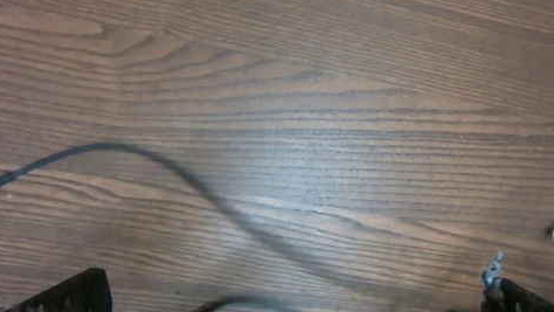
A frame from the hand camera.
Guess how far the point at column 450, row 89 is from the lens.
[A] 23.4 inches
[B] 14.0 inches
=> B
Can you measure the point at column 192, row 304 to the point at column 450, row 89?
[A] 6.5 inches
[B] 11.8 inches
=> B
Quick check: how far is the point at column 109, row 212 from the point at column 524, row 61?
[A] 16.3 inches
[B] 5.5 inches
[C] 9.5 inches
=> A
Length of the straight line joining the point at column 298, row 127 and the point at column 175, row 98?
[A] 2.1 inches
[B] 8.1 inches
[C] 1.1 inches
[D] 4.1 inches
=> D
